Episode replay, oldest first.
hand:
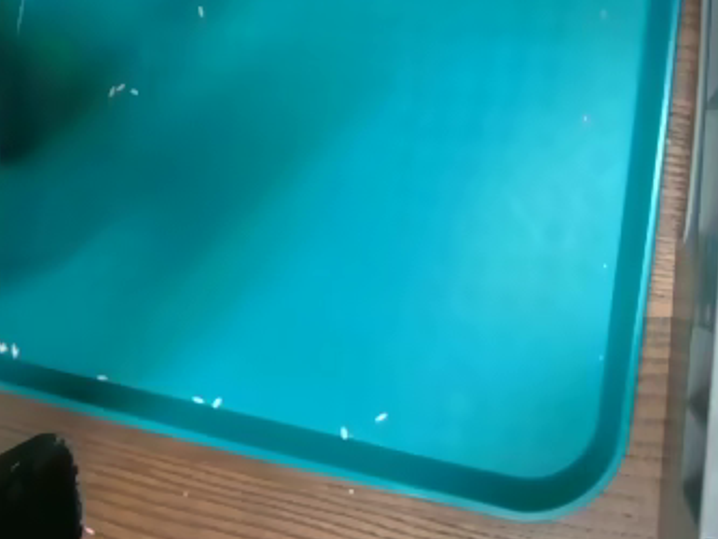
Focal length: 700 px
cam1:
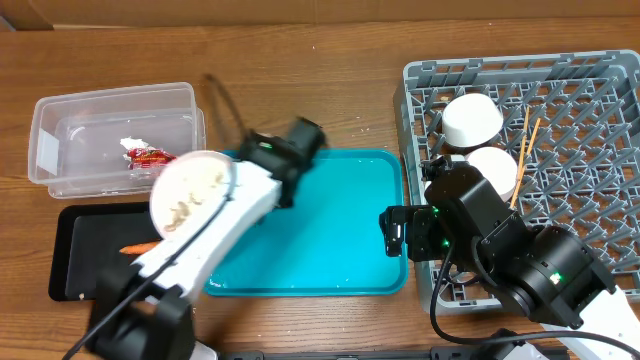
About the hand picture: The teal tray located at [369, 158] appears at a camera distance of 36 centimeters.
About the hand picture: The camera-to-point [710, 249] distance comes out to 23 centimeters.
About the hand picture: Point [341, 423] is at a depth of 36 centimeters.
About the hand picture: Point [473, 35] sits 34 centimeters from the camera.
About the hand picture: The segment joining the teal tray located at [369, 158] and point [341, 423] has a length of 14 centimeters.
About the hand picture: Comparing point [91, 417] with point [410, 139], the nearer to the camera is point [410, 139].
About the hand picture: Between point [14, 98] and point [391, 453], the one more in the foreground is point [391, 453].
